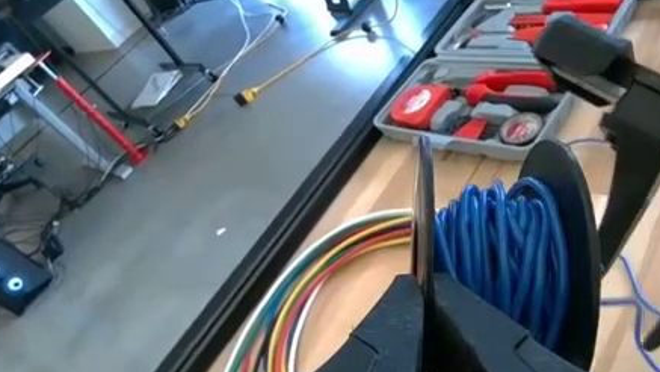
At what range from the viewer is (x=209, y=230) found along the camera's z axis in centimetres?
225.4

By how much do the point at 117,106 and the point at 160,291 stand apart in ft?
5.633

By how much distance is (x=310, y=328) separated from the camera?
17.32 inches

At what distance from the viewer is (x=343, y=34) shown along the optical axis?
3.027m

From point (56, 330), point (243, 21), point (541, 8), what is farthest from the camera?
point (243, 21)

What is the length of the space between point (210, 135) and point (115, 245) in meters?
0.808

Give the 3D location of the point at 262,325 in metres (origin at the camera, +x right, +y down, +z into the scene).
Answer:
(-0.064, 0.134, 0.466)

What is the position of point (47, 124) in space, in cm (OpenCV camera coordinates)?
(-169.9, -36.3, 311.7)

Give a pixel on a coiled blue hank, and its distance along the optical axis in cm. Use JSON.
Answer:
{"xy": [496, 251], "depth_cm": 11.5}

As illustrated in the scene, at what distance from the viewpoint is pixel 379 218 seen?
0.473 m

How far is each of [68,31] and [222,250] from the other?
313.7 cm

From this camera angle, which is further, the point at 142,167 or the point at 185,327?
the point at 142,167

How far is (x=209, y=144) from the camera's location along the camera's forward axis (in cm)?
286.9

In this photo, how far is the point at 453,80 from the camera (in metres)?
0.565

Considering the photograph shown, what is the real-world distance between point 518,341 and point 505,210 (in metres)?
0.058

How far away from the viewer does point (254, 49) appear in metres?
3.563

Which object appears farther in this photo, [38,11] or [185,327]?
[38,11]

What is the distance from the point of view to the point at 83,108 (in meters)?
2.959
